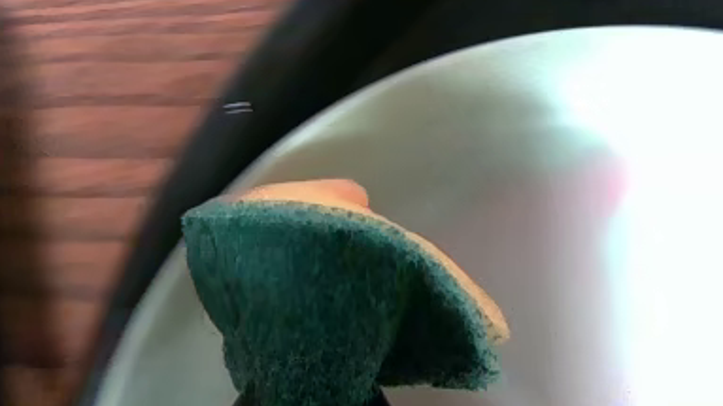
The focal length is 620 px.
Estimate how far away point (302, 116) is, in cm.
13.4
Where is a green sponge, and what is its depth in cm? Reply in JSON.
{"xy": [346, 314], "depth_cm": 8.1}
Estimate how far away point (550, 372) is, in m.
0.118
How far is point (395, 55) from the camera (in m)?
0.133
